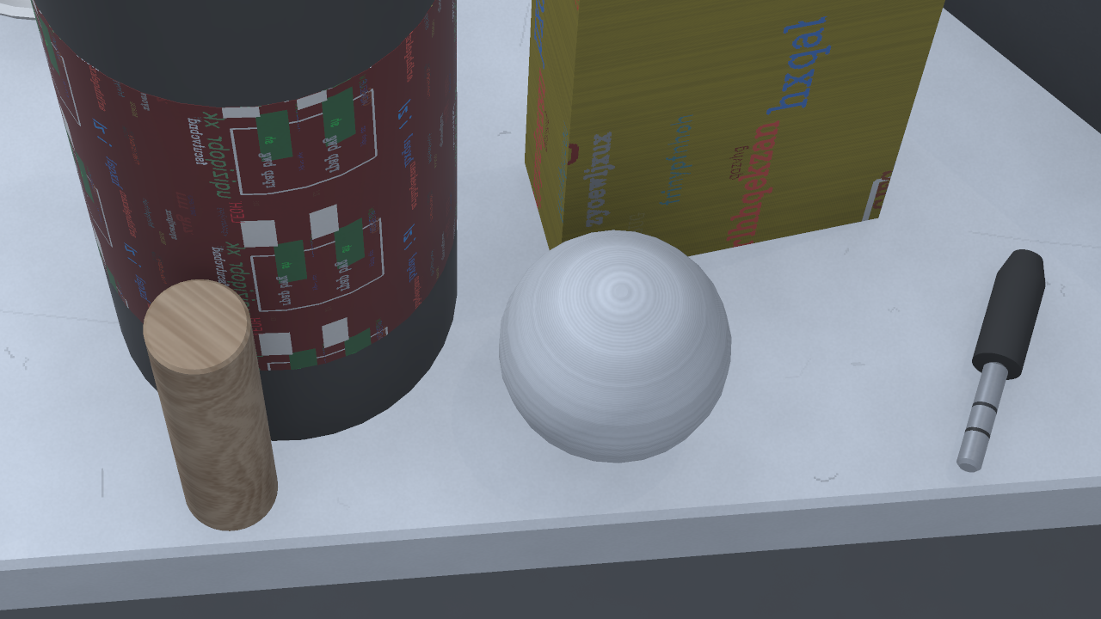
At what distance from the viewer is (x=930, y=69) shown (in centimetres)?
66.4

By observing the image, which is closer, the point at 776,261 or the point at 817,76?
the point at 817,76

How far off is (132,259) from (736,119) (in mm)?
147

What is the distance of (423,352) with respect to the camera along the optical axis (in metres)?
0.603

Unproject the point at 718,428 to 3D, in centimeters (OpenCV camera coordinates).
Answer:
(4.3, 3.0, 61.0)

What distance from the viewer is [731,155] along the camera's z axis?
23.25 inches

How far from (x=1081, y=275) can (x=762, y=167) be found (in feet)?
0.320

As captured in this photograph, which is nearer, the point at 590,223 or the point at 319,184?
the point at 319,184

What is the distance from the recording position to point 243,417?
54.2 cm

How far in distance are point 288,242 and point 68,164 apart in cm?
14.5

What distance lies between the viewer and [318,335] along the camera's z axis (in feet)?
1.829

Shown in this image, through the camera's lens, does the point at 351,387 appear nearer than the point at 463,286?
Yes

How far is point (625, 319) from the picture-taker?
561 mm

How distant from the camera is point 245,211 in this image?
503 mm

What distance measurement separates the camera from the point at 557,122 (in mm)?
577

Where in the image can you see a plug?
(1002,346)

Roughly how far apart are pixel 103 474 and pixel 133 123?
0.144 m

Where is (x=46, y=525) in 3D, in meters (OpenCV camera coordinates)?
(-0.124, 0.053, 0.592)
